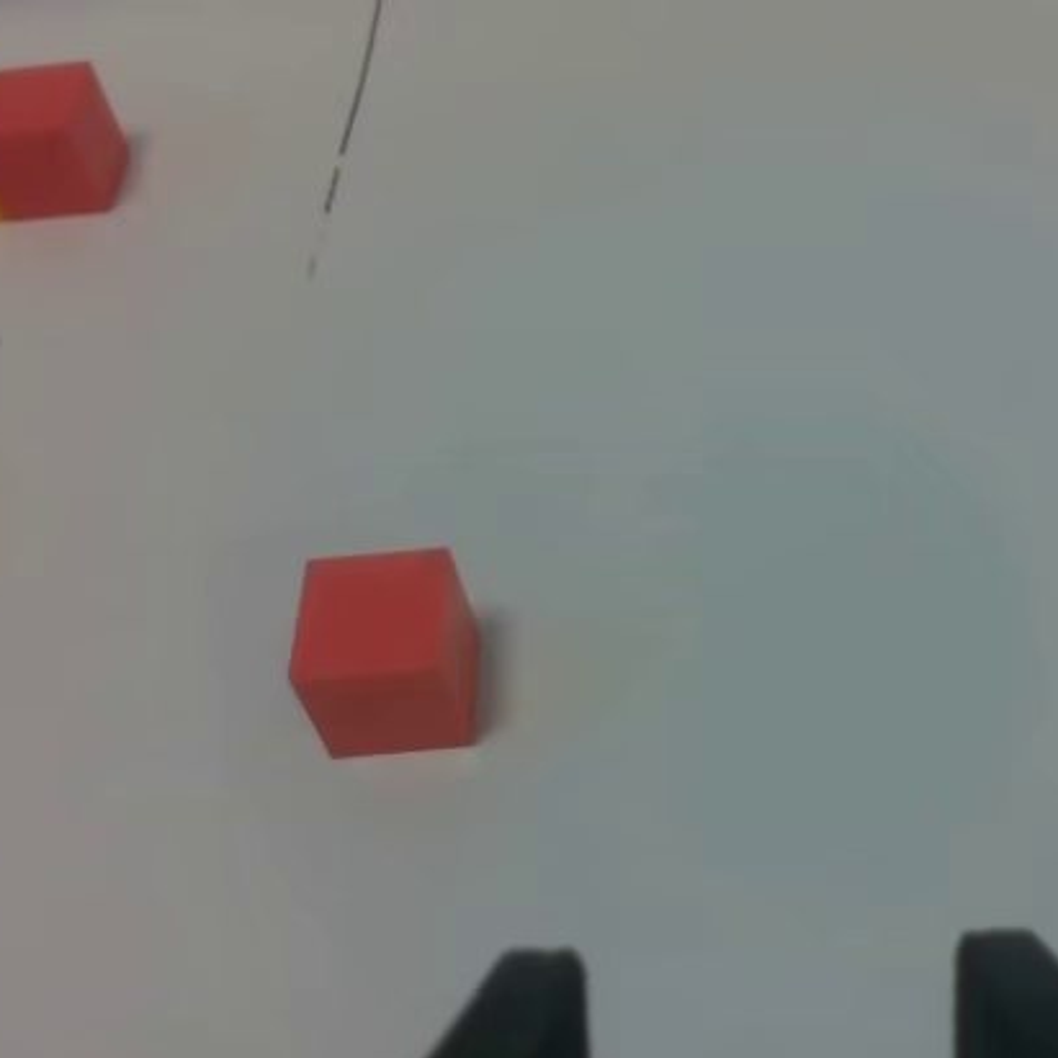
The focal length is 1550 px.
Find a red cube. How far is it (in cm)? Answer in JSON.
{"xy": [387, 649], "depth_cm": 37.9}
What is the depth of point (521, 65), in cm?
60.6
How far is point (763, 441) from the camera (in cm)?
46.8
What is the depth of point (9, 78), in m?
0.555
